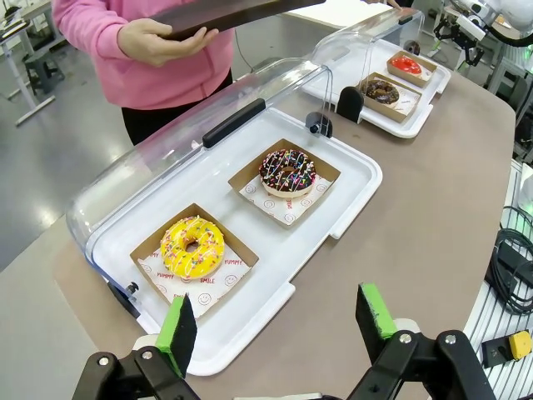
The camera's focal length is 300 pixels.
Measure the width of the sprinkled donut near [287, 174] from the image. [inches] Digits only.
3.5

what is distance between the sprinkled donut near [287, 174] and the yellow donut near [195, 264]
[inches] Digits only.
8.0

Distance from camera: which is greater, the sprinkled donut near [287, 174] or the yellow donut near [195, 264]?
sprinkled donut

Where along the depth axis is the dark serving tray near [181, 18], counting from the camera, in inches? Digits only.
15.7

